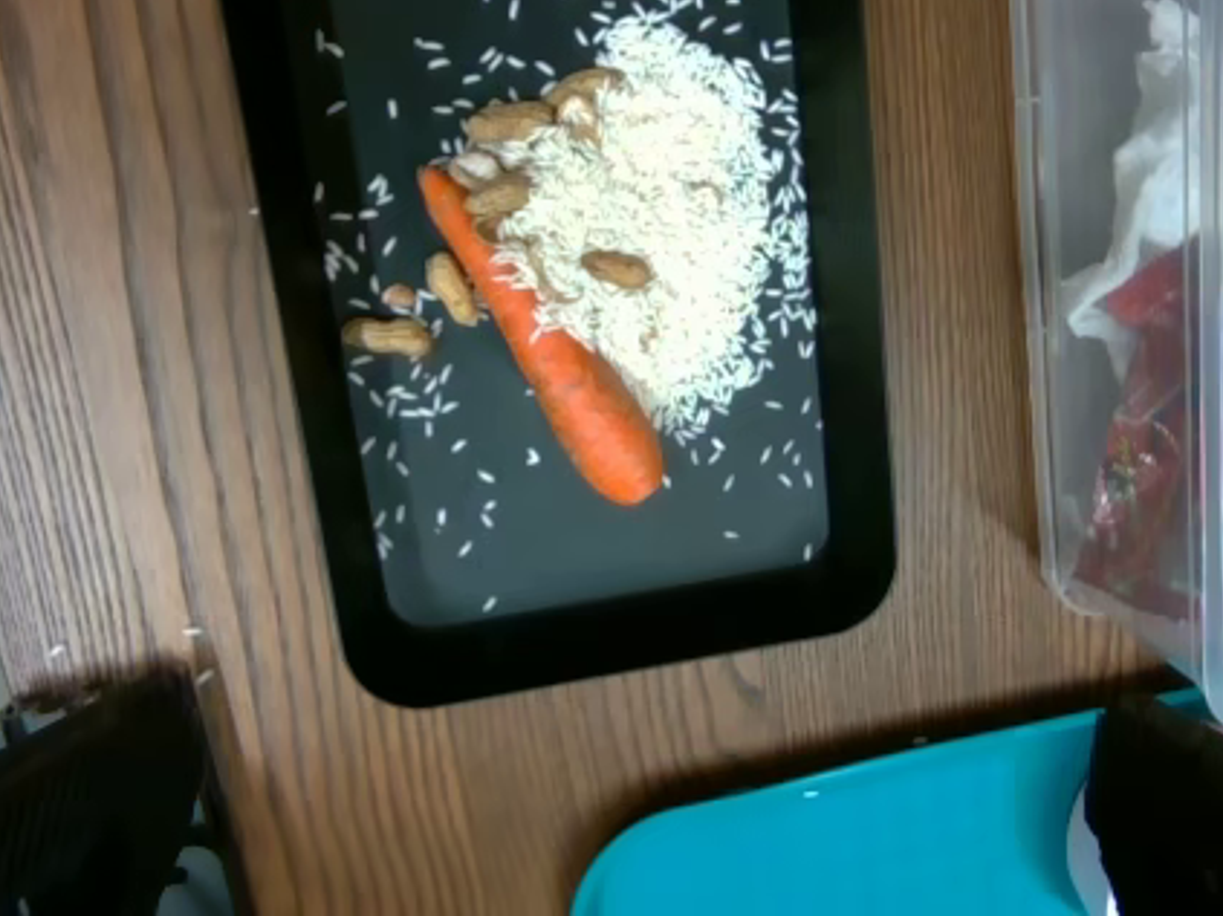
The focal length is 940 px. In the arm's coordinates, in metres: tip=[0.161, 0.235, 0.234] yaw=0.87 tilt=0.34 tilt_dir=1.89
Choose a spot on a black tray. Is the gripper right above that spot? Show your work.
Black tray: pixel (597, 588)
Where the gripper would land: (522, 384)
Gap right in the image ≈ 0.027 m
Gap up in the image ≈ -0.077 m
Image right, in the arm's axes = (cos(yaw), sin(yaw)) = (cos(0.87), sin(0.87)) = (0.645, 0.764)
Image up, in the arm's axes = (-sin(yaw), cos(yaw)) = (-0.764, 0.645)
Move = gap right × image right + gap up × image up = 0.027 × (0.645, 0.764) + (-0.077) × (-0.764, 0.645) = (0.076, -0.029) m
New position = tip + move = (0.161, 0.235) + (0.076, -0.029) = (0.237, 0.206) m
Distance to move = √(0.076² + (-0.029)²) = 0.081 m
Lined up (within 0.02 m)? 0.081 ≥ 0.02, so no
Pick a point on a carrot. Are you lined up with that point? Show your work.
Carrot: pixel (602, 429)
Where the gripper would land: (522, 384)
Gap right in the image ≈ 0.026 m
Gap up in the image ≈ -0.012 m
Image right, in the arm's axes = (cos(yaw), sin(yaw)) = (cos(0.87), sin(0.87)) = (0.645, 0.764)
Image up, in the arm's axes = (-sin(yaw), cos(yaw)) = (-0.764, 0.645)
Move = gap right × image right + gap up × image up = 0.026 × (0.645, 0.764) + (-0.012) × (-0.764, 0.645) = (0.026, 0.012) m
New position = tip + move = (0.161, 0.235) + (0.026, 0.012) = (0.187, 0.247) m
Distance to move = √(0.026² + 0.012²) = 0.029 m
Lined up (within 0.02 m)? 0.029 ≥ 0.02, so no
